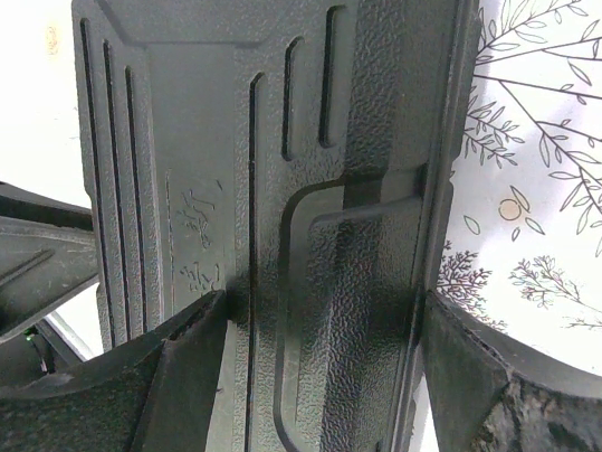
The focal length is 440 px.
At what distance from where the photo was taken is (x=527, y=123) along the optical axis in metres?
0.135

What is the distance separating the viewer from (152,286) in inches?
6.81

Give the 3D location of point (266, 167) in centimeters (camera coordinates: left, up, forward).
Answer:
(0.9, 1.6, 12.0)

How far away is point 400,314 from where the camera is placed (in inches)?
4.94

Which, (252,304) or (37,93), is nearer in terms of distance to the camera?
(252,304)

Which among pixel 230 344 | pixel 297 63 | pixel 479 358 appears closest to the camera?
pixel 479 358

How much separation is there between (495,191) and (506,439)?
93 millimetres

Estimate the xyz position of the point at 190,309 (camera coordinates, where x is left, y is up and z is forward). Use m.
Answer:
(0.031, -0.023, 0.123)

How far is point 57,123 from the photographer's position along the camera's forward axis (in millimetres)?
327

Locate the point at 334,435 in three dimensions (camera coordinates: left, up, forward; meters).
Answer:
(-0.010, -0.062, 0.127)

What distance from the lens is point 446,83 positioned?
0.370ft

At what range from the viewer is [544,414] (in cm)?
5.9

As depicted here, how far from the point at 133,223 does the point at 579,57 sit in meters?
0.159

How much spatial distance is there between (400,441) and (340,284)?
0.249ft

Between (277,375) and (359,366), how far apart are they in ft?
0.095

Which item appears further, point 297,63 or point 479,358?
point 297,63

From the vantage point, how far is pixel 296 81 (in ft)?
0.351

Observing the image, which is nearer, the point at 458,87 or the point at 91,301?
the point at 458,87

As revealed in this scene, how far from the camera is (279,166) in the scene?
116 millimetres

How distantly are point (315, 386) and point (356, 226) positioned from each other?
0.050 metres

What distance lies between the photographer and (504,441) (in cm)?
7.2

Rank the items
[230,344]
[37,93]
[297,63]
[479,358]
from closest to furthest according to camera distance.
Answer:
[479,358]
[297,63]
[230,344]
[37,93]

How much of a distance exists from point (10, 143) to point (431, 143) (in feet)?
1.297
